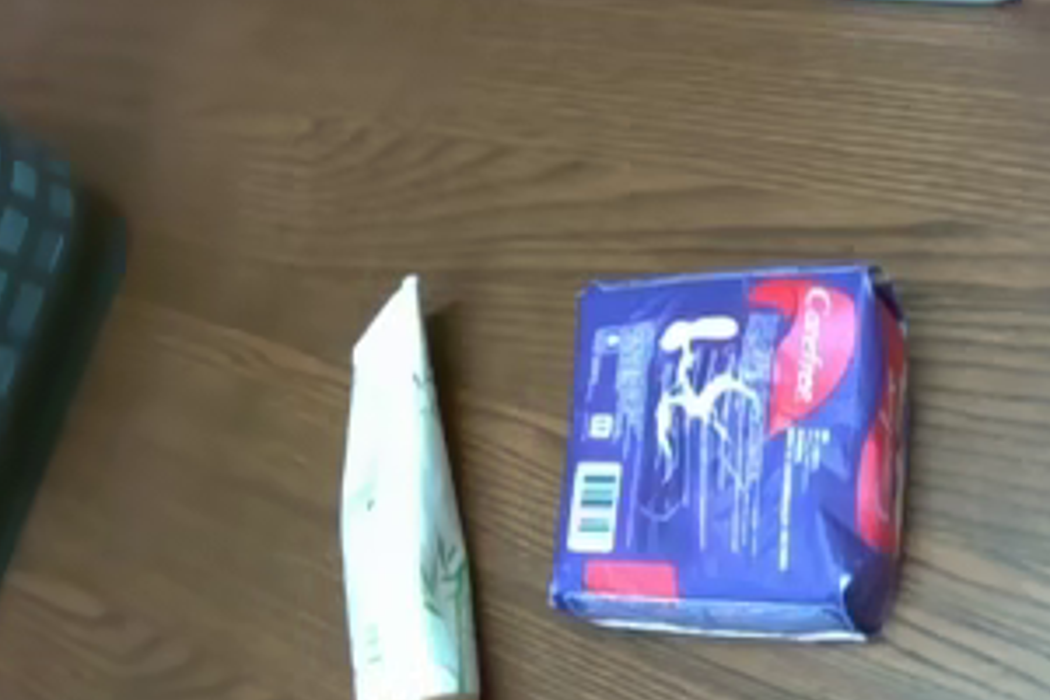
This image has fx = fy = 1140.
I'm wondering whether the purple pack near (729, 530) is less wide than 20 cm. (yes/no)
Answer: Yes.
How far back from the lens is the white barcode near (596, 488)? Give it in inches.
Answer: 16.6
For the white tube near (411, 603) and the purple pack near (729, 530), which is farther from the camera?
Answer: white tube
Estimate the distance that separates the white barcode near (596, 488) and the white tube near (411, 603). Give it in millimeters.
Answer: 100
